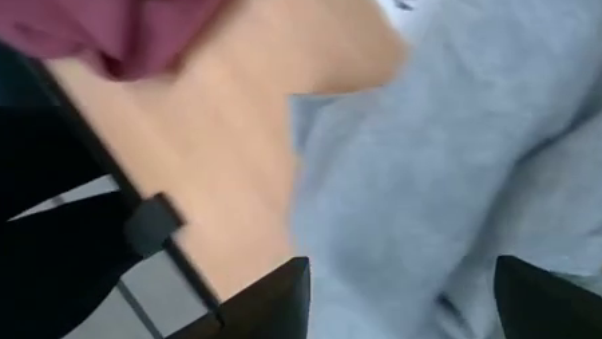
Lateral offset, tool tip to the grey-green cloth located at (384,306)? 0.1 in to the left
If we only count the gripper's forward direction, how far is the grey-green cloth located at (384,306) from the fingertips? approximately 1.1 in
